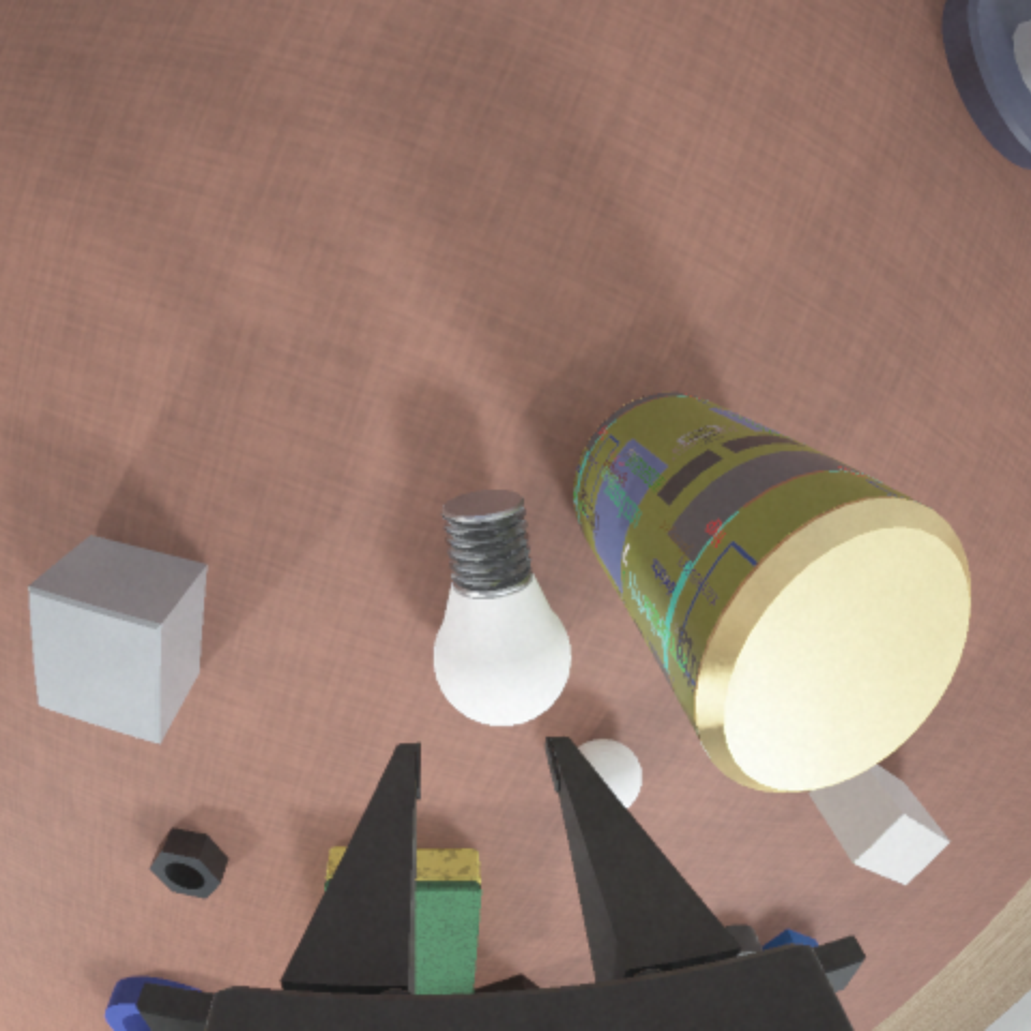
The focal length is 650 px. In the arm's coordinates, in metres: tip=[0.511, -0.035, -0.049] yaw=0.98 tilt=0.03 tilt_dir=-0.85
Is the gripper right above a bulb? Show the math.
Bulb: at (497, 615)
Spot straight below the gripper: (472, 645)
Error right in the image ≈ 0.008 m
Error up in the image ≈ 0.010 m
Image right, in the arm's axes = (cos(yaw), sin(yaw)) = (cos(0.98), sin(0.98)) = (0.557, 0.830)
Image up, in the arm's axes = (-sin(yaw), cos(yaw)) = (-0.830, 0.557)
Move = error right × image right + error up × image up = 0.008 × (0.557, 0.830) + 0.010 × (-0.830, 0.557) = (-0.004, 0.012) m
New position = tip + move = (0.511, -0.035) + (-0.004, 0.012) = (0.507, -0.023) m
Length of the move = √((-0.004)² + 0.012²) = 0.013 m
Lined up (within 0.02 m)? 0.013 < 0.02, so yes
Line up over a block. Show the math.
Block: at (117, 636)
Spot straight below the gripper: (472, 645)
Error right in the image ≈ -0.109 m
Error up in the image ≈ 0.009 m
Image right, in the arm's axes = (cos(yaw), sin(yaw)) = (cos(0.98), sin(0.98)) = (0.557, 0.830)
Image up, in the arm's axes = (-sin(yaw), cos(yaw)) = (-0.830, 0.557)
Move = error right × image right + error up × image up = -0.109 × (0.557, 0.830) + 0.009 × (-0.830, 0.557) = (-0.068, -0.085) m
New position = tip + move = (0.511, -0.035) + (-0.068, -0.085) = (0.443, -0.120) m
Length of the move = √((-0.068)² + (-0.085)²) = 0.109 m
Lined up before moving (within 0.02 m)? 0.109 ≥ 0.02, so no
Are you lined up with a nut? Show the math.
Nut: at (192, 853)
Spot straight below the gripper: (472, 645)
Error right in the image ≈ -0.127 m
Error up in the image ≈ -0.128 m
Image right, in the arm's axes = (cos(yaw), sin(yaw)) = (cos(0.98), sin(0.98)) = (0.557, 0.830)
Image up, in the arm's axes = (-sin(yaw), cos(yaw)) = (-0.830, 0.557)
Move = error right × image right + error up × image up = -0.127 × (0.557, 0.830) + (-0.128) × (-0.830, 0.557) = (0.036, -0.177) m
New position = tip + move = (0.511, -0.035) + (0.036, -0.177) = (0.547, -0.212) m
Length of the move = √(0.036² + (-0.177)²) = 0.181 m
Lined up (within 0.02 m)? 0.181 ≥ 0.02, so no
